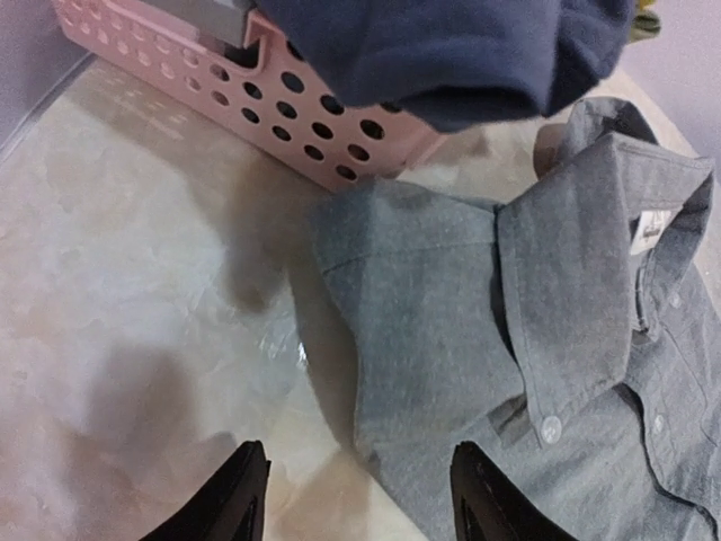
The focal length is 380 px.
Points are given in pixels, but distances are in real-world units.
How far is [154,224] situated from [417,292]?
0.341 feet

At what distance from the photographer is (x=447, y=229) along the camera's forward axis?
0.12 m

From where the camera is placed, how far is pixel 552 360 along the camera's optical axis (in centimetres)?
12.8

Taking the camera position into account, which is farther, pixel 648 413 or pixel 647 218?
pixel 648 413

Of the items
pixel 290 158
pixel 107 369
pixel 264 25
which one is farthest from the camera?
pixel 290 158

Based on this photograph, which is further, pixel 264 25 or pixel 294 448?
pixel 294 448

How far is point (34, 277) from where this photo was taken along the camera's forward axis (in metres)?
0.12

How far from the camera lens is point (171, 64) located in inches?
5.00

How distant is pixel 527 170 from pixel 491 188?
36mm

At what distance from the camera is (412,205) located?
0.12 m

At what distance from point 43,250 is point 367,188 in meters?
0.13

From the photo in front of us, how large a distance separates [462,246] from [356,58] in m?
0.08

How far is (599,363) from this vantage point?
0.12 metres

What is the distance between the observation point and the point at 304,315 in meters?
0.15

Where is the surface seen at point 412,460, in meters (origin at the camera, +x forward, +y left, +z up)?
(0.141, -0.022, -0.079)

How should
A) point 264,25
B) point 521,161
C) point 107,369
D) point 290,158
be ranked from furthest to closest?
1. point 521,161
2. point 290,158
3. point 107,369
4. point 264,25

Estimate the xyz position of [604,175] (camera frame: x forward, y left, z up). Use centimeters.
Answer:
(10.3, -7.9, 2.9)

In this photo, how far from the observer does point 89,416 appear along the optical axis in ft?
0.36

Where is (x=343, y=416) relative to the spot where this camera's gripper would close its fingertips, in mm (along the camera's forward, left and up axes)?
(46, 6, -5)

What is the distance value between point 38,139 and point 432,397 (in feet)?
0.65

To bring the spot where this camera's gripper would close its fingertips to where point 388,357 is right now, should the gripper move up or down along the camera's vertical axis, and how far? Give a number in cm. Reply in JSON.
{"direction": "up", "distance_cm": 2.4}

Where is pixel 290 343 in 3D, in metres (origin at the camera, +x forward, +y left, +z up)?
(0.141, 0.026, -0.030)

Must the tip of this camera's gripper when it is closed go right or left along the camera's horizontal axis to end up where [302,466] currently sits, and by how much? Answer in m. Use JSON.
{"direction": "left", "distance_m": 0.021}

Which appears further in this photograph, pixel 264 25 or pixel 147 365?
pixel 147 365

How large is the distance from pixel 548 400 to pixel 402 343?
0.226 ft

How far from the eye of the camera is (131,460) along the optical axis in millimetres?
110

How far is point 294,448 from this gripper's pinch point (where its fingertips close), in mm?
47
